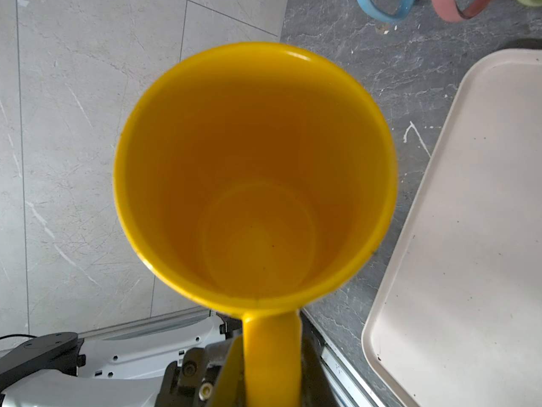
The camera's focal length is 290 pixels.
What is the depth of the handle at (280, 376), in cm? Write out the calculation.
Actual span ~ 1.4 cm
Opposite edges: (244, 376), (301, 376)
Span in the image = 301 - 244 = 57 px
Distance from the camera = focal length * actual span / span in the image = 290 * 1.4 / 57 = 7.1 cm
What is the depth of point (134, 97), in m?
0.57
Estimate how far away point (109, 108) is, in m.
0.55
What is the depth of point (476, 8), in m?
0.25
